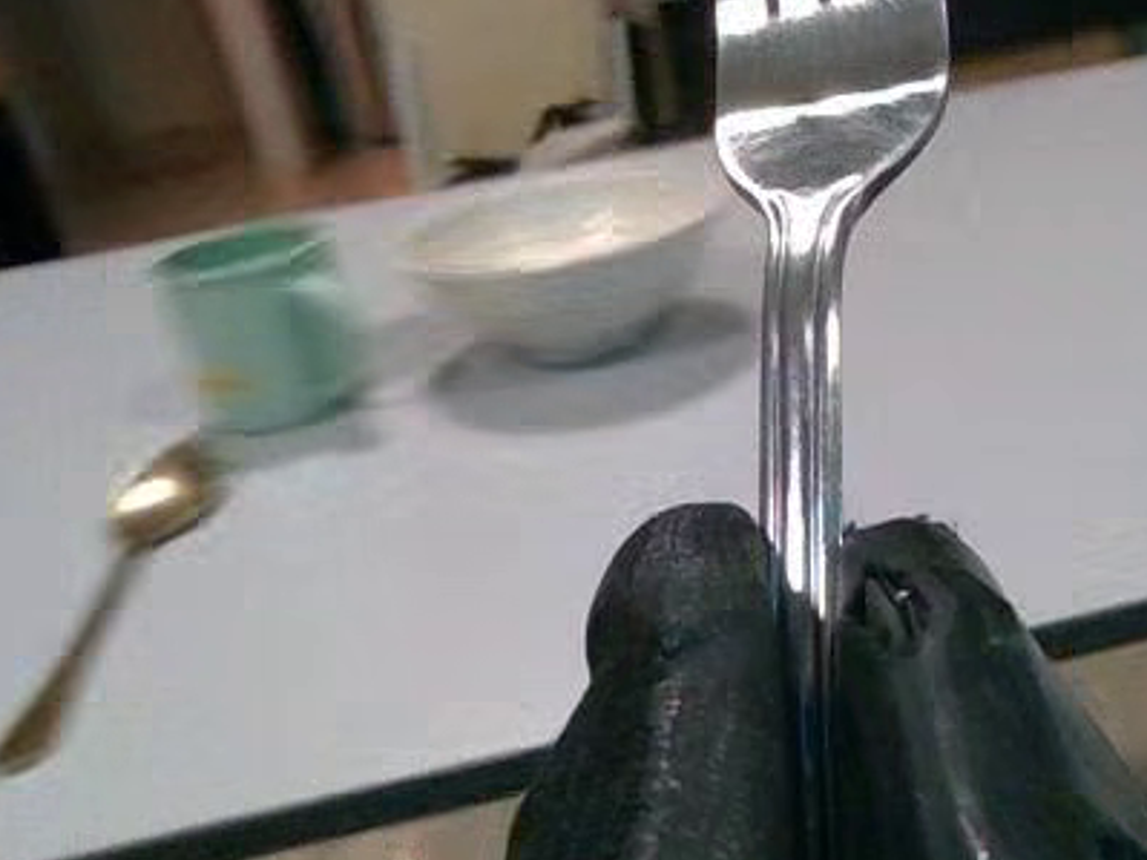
With axes x right, y up, z forward, give the vector in centimeters that goes from the camera to the cup. (-19.1, 6.2, 50.8)
